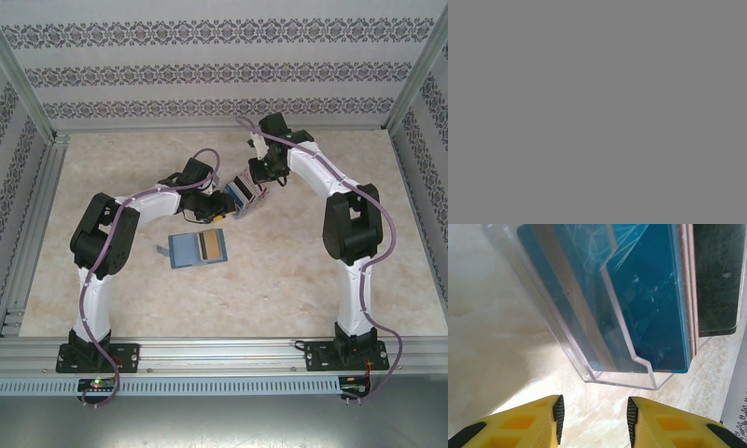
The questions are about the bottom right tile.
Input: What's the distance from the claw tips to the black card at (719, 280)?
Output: About 0.08 meters.
